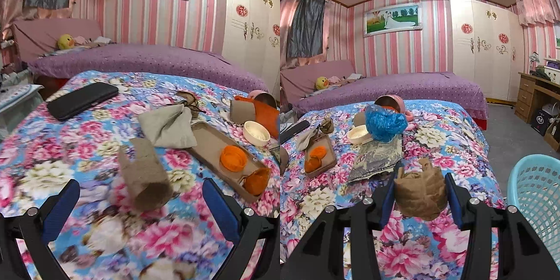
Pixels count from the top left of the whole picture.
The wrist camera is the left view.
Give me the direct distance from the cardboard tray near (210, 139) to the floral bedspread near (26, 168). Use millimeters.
266
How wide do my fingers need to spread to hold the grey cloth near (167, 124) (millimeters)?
69
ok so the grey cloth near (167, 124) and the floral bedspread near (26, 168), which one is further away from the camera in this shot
grey cloth
